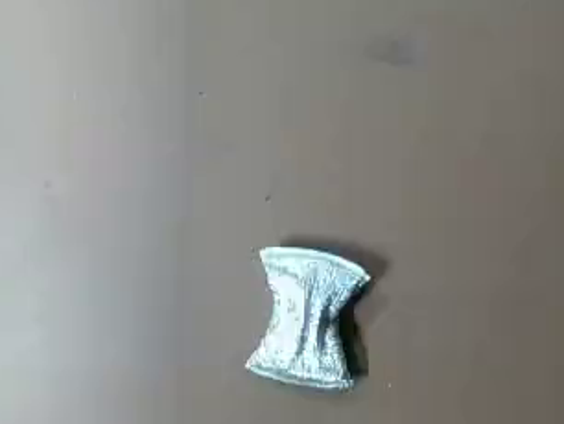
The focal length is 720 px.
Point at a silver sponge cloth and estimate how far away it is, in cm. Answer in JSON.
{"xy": [303, 318], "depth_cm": 61.4}
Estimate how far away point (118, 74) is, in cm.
59.7
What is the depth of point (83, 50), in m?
0.594
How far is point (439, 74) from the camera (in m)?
0.589
